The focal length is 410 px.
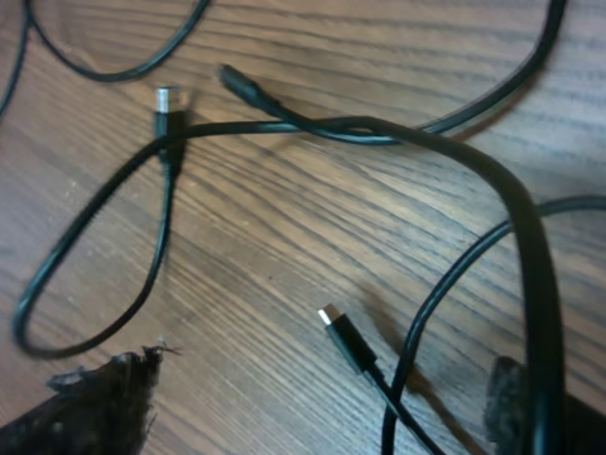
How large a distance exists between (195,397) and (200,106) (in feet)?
0.525

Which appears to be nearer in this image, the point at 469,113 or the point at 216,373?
the point at 469,113

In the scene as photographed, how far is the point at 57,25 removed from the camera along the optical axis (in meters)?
0.284

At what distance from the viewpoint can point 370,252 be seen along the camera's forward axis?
0.568ft

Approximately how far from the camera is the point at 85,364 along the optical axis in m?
0.288

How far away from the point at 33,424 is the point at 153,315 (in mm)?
193

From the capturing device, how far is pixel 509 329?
0.480 feet

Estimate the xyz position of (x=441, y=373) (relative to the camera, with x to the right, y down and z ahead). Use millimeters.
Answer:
(55, 58, 160)

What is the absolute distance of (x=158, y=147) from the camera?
0.226 m

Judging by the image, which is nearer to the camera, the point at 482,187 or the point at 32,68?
the point at 482,187

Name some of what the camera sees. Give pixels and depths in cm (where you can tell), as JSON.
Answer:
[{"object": "plug", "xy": [335, 322], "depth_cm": 16.4}, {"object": "cable", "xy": [530, 253]}]

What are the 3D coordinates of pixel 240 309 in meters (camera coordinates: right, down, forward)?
(-0.032, 0.042, 0.213)

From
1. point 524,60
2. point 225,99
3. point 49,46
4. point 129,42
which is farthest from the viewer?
point 49,46

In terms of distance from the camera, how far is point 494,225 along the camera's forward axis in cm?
14.7

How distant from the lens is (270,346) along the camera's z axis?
20.4 cm

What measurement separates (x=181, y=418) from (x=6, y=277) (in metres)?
0.205

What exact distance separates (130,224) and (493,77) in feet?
0.695

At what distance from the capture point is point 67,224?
290 mm
